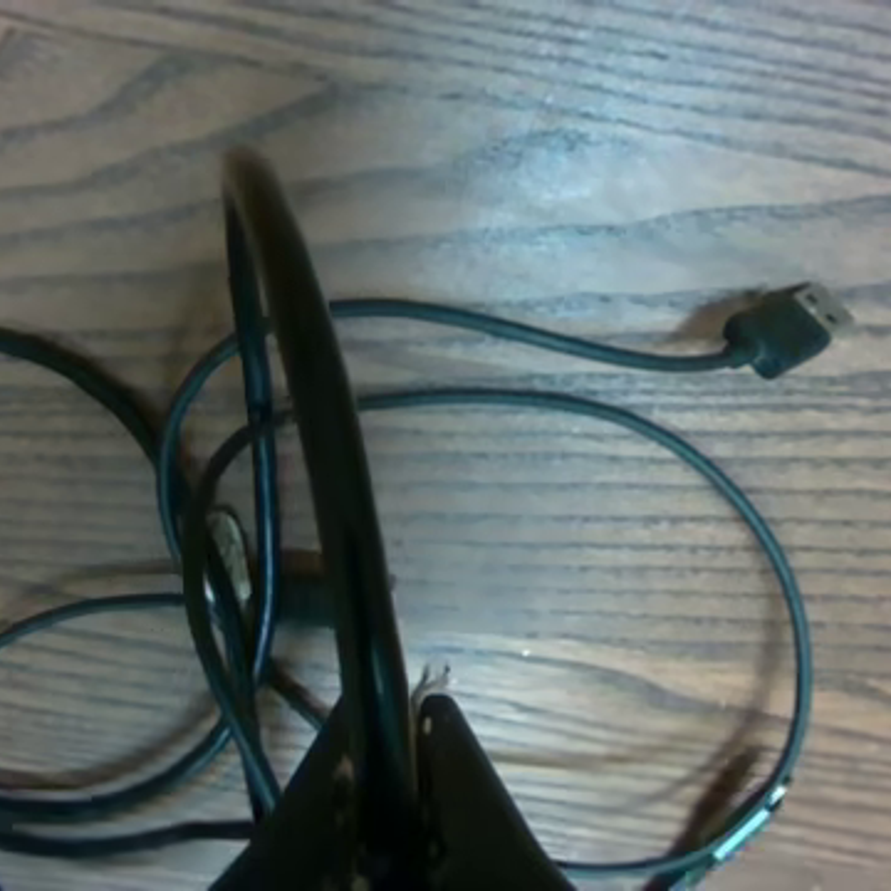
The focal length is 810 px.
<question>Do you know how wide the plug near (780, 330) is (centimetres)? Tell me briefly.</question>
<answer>2.4 cm or so.</answer>
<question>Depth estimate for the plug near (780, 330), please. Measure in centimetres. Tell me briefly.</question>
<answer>17.8 cm from the camera.</answer>
